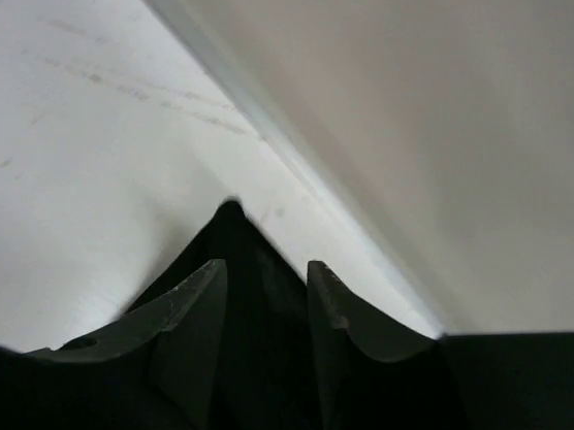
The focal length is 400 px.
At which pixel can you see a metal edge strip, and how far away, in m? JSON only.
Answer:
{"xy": [295, 169], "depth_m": 0.412}

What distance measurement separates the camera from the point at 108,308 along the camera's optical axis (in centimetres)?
27.6

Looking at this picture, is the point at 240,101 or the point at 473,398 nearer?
the point at 473,398

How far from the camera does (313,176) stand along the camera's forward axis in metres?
0.425

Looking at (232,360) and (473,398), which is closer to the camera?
(473,398)

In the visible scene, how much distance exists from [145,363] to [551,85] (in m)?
0.297

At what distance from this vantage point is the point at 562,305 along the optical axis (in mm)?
398

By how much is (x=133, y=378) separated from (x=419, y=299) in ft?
1.589

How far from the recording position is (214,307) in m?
0.130

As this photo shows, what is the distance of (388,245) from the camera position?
46.3cm

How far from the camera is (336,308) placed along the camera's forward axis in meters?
0.095

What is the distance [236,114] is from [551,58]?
0.244 meters

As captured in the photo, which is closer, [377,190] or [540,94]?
[540,94]

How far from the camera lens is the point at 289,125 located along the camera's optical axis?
0.403m

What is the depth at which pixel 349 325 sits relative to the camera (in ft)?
0.277

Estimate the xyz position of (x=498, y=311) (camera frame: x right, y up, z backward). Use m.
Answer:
(0.239, -0.110, -0.455)

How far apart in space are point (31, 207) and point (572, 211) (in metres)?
0.397

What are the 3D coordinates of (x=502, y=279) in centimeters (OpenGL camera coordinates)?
(22.1, -6.7, -41.4)
